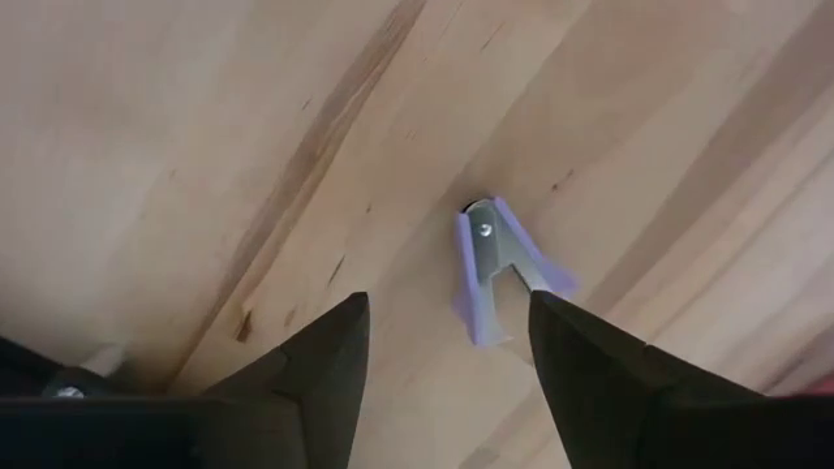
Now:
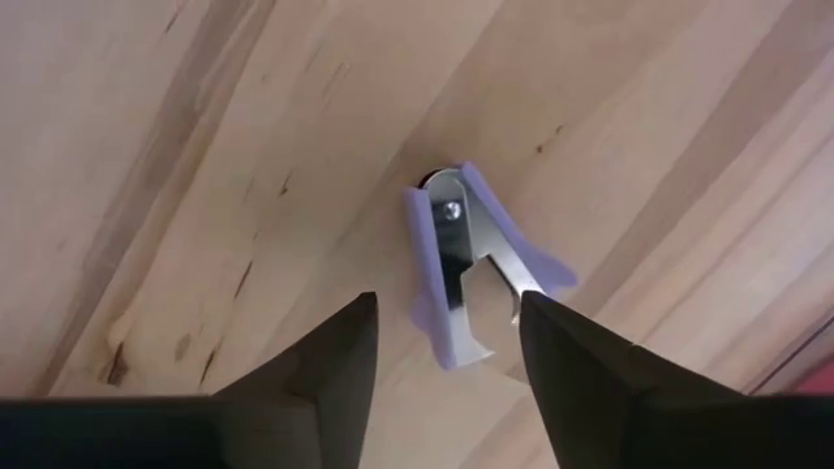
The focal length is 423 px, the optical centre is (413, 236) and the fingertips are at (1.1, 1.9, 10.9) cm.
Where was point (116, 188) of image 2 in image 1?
[260, 205]
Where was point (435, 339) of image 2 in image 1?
[470, 323]
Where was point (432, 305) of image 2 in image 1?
[468, 298]
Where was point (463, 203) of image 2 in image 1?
[493, 225]
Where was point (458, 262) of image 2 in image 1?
[488, 268]
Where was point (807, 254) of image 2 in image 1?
[796, 280]
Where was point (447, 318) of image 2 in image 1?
[479, 308]
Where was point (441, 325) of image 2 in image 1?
[474, 313]
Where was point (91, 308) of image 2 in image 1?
[234, 285]
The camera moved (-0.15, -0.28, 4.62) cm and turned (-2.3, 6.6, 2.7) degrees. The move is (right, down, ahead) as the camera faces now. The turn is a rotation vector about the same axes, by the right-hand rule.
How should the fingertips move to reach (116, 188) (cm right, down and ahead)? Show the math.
In image 1: (260, 205)
Lens distortion: small
Corrected for the turn = (260, 205) rotated by (2.3, -6.6, -2.7) degrees = (200, 195)
Shift in x = 200 - 116 = 84 px
Pixels from centre = 200 - 413 = -213 px
Depth = (focal length * move right - pixels from centre * move ahead) / shift = (423 * (-0.15) - (-213) * 4.62) / 84 = (-63.45 - (-984.06)) / 84 = 920.61 / 84 = 11.0 cm
Right of the camera = (x - centre x) * depth / focal length = (116 - 413) * 11.0 / 423 = -7.7 cm
Down from the camera = (y - centre y) * depth / focal length = (188 - 236) * 11.0 / 423 = -1.2 cm
From the fingertips = (right, down, depth) - fingertips = (-7.7, -1.2, 11.0) - (1.1, 1.9, 10.9) = (-8.8, -3.1, 0.1) cm
If I closed now, would that point be between the fingertips? no
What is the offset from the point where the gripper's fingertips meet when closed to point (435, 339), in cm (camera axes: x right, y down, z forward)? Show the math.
In image 1: (470, 323)
Lens distortion: small
Corrected for the turn = (470, 323) rotated by (2.3, -6.6, -2.7) degrees = (424, 303)
Shift in y = 303 - 339 = -36 px
Pixels from centre = 303 - 236 = 67 px
Depth = (focal length * move down - pixels from centre * move ahead) / shift = (423 * (-0.28) - 67 * 4.62) / (-36) = (-118.44 - 309.54) / (-36) = -427.98 / (-36) = 11.9 cm
Right of the camera = (x - centre x) * depth / focal length = (435 - 413) * 11.9 / 423 = 0.6 cm
Down from the camera = (y - centre y) * depth / focal length = (339 - 236) * 11.9 / 423 = 2.9 cm
From the fingertips = (right, down, depth) - fingertips = (0.6, 2.9, 11.9) - (1.1, 1.9, 10.9) = (-0.5, 1.0, 1.0) cm
If I closed now, would that point be between the fingertips? maybe
